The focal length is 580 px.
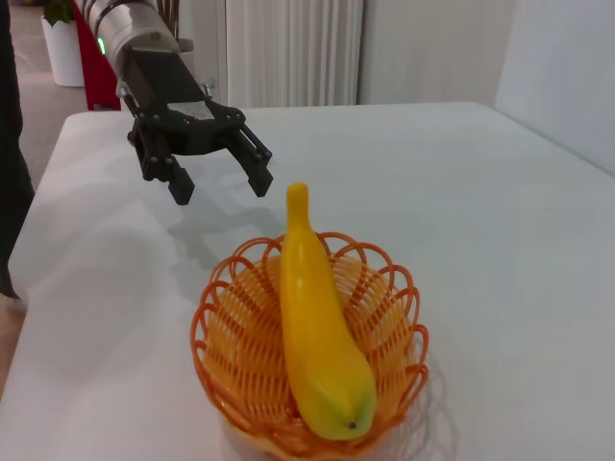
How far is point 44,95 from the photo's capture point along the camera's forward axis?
3.119m

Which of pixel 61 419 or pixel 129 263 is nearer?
pixel 61 419

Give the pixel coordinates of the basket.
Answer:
(226,354)

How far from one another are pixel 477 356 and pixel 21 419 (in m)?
0.265

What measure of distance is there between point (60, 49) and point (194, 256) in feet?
10.005

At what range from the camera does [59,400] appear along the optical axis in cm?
32.4

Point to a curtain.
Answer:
[292,47]

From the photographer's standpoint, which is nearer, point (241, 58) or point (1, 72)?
point (1, 72)

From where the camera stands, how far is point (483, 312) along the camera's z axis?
1.352 feet

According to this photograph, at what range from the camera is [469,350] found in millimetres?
374

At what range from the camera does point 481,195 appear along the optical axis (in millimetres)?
597

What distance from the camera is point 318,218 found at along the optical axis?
536mm

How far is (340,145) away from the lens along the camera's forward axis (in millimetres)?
722

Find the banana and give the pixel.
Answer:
(312, 318)

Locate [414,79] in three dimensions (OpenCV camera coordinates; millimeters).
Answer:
(212, -321, 1230)

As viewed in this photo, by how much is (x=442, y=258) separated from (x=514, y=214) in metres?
0.125

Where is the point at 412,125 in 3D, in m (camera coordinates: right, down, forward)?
(0.137, -0.148, 0.807)

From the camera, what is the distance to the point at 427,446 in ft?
0.994

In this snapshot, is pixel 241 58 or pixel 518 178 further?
pixel 241 58

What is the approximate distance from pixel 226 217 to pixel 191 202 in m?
0.049
